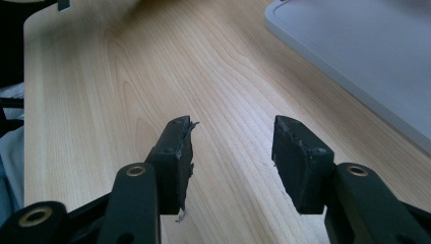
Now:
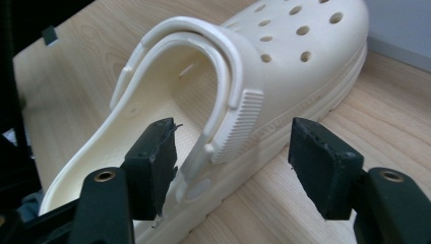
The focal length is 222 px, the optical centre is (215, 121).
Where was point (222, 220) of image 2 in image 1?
hidden
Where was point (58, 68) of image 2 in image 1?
[63, 34]
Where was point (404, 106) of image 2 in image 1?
[331, 127]
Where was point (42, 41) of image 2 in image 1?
[56, 6]
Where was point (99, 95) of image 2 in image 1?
[90, 65]
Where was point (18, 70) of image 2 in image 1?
[30, 29]
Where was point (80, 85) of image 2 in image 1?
[77, 54]
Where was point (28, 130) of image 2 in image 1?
[26, 84]
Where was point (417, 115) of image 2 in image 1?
[338, 137]
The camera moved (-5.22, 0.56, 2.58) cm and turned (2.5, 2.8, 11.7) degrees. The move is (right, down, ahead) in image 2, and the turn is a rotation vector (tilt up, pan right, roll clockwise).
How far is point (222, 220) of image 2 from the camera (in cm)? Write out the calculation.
In image 1: hidden, so can't triangulate
Depth ≈ 15.6 cm
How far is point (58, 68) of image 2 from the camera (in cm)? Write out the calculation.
In image 1: (63, 34)
Lens distortion: small
Without the rotation = (63, 34) rotated by (-2.5, -2.8, -11.7) degrees = (35, 76)
Disparity in x = 35 - 58 = -23 px
Pixels from centre = 35 - 215 = -180 px
Depth = (focal length · move right - pixels from centre · move ahead) / disparity = (222 · (-5.22) - (-180) · 2.58) / (-23) = (-1158.84 - (-464.4)) / (-23) = -694.44 / (-23) = 30.2 cm
